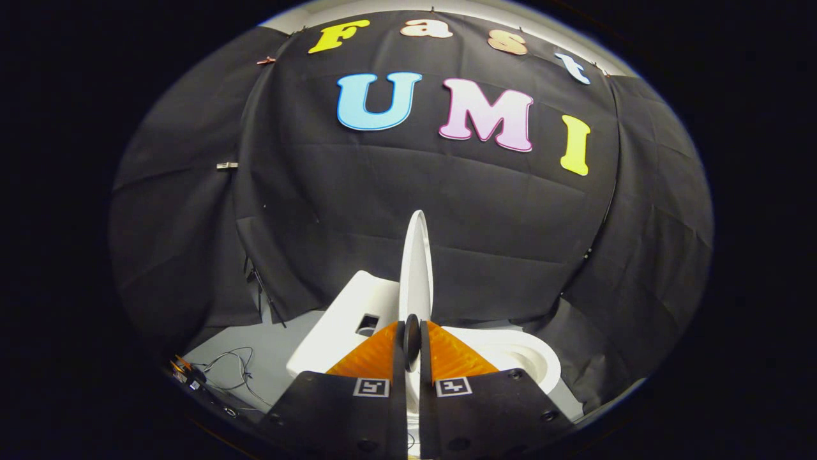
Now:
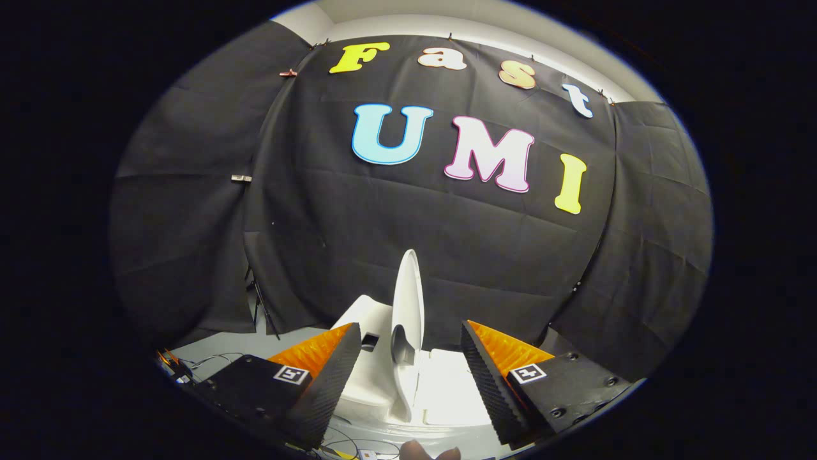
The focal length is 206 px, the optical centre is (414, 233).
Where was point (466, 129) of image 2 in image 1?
[458, 90]
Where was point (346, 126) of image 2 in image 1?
[330, 98]
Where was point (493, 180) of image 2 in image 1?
[492, 139]
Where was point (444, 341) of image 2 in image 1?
[454, 316]
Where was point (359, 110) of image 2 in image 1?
[342, 81]
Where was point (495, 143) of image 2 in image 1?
[492, 103]
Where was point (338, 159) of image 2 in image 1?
[325, 131]
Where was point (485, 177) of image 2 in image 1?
[484, 137]
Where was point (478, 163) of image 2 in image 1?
[475, 123]
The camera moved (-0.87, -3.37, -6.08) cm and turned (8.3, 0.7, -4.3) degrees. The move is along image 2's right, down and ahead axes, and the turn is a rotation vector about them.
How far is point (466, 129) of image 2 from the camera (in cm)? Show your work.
Match in image 1: (458, 90)
Lens distortion: too large to triangulate
Depth: about 75.3 cm
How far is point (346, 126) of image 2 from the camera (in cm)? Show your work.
Match in image 1: (330, 98)
Lens distortion: too large to triangulate
Depth: about 78.1 cm
